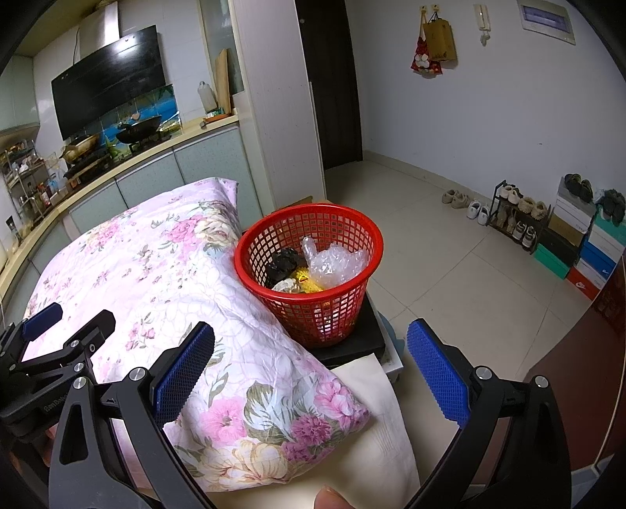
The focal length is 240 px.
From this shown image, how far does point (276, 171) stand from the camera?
1.13 metres

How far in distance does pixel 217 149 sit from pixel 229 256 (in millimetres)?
1093

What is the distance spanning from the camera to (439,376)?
75mm

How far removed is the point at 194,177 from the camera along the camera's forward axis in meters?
1.16

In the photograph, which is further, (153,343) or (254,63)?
(254,63)

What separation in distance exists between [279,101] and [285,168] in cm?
34.2

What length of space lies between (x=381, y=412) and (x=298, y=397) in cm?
14.6

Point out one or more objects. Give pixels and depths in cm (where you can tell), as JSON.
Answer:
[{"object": "white pillar", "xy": [282, 118], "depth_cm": 98.8}, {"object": "clear crumpled plastic bag", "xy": [335, 262]}, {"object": "red mesh basket", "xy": [313, 274]}, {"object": "shoe rack", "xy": [517, 215]}, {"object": "pink floral quilt", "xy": [157, 282], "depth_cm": 28.5}]

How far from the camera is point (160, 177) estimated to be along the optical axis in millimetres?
1051

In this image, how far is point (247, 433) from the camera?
13.8 centimetres

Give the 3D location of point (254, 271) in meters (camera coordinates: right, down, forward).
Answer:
(-0.086, 0.022, 0.365)

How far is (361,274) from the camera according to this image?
27.5cm

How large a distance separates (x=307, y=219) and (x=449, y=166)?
1.79 meters

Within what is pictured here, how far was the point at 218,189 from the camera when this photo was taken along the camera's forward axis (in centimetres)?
52.7

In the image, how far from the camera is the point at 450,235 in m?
1.30

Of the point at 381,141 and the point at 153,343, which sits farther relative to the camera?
the point at 381,141

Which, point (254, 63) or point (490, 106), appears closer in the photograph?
point (254, 63)

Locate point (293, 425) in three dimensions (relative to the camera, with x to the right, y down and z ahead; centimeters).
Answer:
(-1.3, 12.8, 15.1)
